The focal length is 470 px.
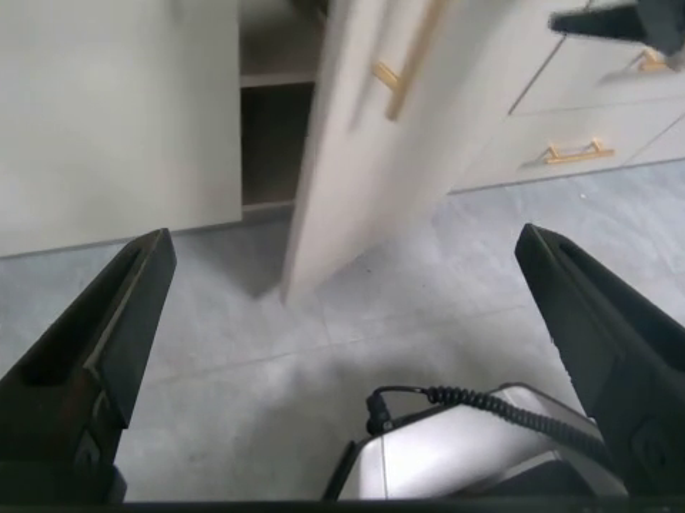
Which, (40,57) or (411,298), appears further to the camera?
(411,298)

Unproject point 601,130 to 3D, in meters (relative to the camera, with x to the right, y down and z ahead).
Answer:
(0.469, -0.230, 0.871)

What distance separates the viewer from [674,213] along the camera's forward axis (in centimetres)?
117.3

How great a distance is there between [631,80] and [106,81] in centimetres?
75.4

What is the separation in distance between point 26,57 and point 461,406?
0.596m

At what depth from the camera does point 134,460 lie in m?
0.699

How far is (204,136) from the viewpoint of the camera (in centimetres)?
56.9

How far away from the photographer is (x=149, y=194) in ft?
2.110

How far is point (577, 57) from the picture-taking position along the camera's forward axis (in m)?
0.651

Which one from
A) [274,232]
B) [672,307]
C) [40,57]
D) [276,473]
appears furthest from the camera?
[672,307]

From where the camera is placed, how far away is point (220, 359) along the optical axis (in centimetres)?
78.6

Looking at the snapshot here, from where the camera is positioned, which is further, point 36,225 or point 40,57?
point 36,225

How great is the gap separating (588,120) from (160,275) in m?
0.843

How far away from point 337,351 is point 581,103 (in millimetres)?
573

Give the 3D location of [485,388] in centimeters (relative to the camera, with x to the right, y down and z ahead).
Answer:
(26.1, 24.2, 86.7)

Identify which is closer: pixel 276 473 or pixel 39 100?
pixel 39 100

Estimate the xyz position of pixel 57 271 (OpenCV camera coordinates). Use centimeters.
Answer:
(-49.6, 2.6, 77.4)

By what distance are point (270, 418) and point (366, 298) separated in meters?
0.279

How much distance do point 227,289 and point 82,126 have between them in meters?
0.407

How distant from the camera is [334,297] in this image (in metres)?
0.876

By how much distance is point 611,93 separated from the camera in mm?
763

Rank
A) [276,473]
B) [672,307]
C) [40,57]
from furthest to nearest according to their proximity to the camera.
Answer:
[672,307], [276,473], [40,57]

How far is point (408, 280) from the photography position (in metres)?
0.922
